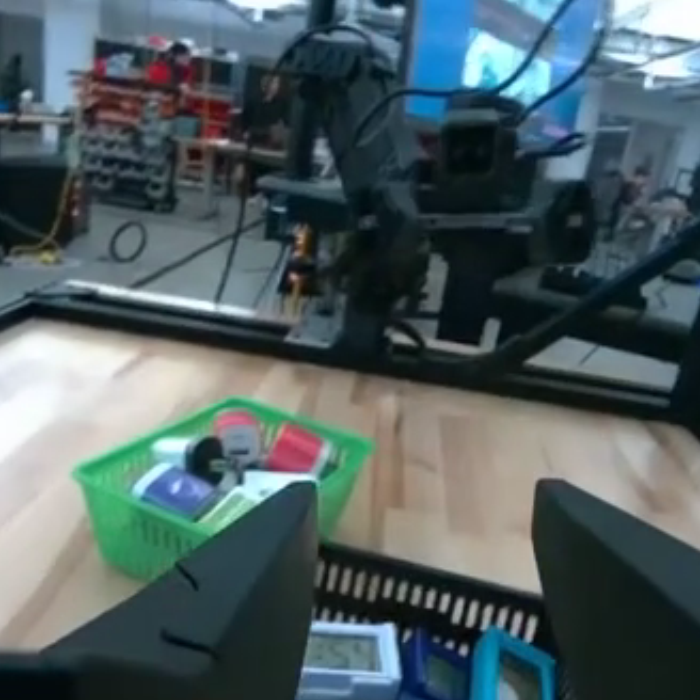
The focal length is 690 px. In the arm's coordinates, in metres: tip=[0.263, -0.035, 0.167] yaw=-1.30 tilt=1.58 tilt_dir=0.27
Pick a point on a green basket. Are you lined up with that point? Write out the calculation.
Green basket: at (141, 526)
Going straight down, the gripper lands: below the image
Gap right in the image: about -0.102 m
Gap up in the image: about 0.205 m
Image right, in the arm's axes = (cos(yaw), sin(yaw)) = (cos(-1.30), sin(-1.30)) = (0.267, -0.964)
Image up, in the arm's axes = (-sin(yaw), cos(yaw)) = (0.964, 0.267)
Move = gap right * image right + gap up * image up = -0.102 * (0.267, -0.964) + 0.205 * (0.964, 0.267) = (0.170, 0.153) m
Target = tip + move = (0.263, -0.035) + (0.170, 0.153) = (0.433, 0.118) m
Distance to move = sqrt(0.170^2 + 0.153^2) = 0.229 m
Lined up (within 0.02 m)? 0.229 >= 0.02, so no
